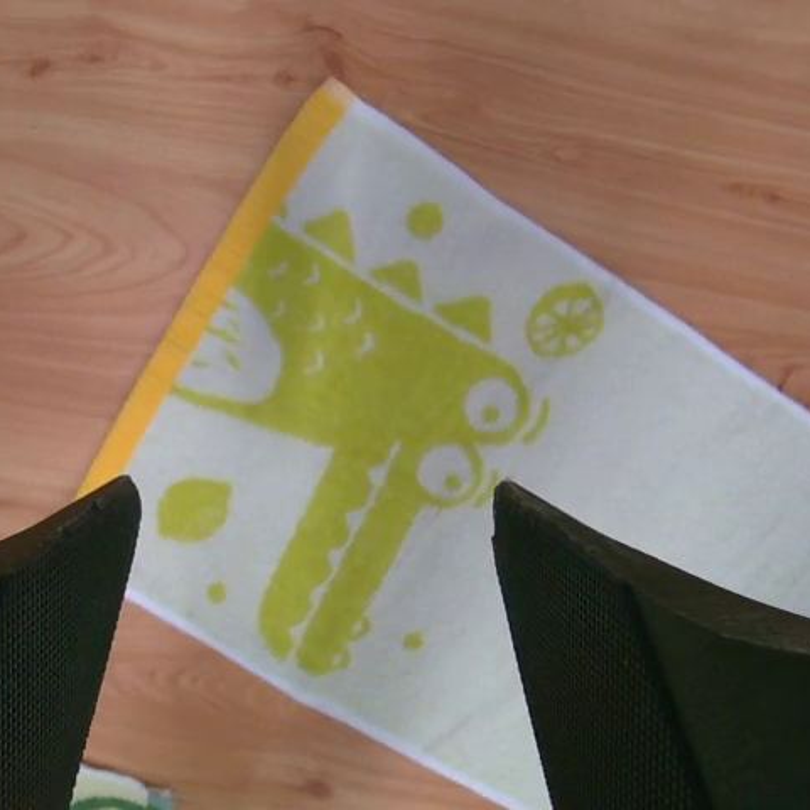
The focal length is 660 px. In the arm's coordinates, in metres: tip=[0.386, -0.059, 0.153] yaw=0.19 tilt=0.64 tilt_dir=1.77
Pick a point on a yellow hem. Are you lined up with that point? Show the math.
Yellow hem: at (324, 110)
Spot straight below the gripper: (317, 384)
Gap right in the image ≈ 0.002 m
Gap up in the image ≈ 0.111 m
Image right, in the arm's axes = (cos(yaw), sin(yaw)) = (cos(0.19), sin(0.19)) = (0.982, 0.189)
Image up, in the arm's axes = (-sin(yaw), cos(yaw)) = (-0.189, 0.982)
Move = gap right × image right + gap up × image up = 0.002 × (0.982, 0.189) + 0.111 × (-0.189, 0.982) = (-0.019, 0.109) m
New position = tip + move = (0.386, -0.059) + (-0.019, 0.109) = (0.367, 0.050) m
Distance to move = √((-0.019)² + 0.109²) = 0.111 m
Lined up (within 0.02 m)? 0.111 ≥ 0.02, so no
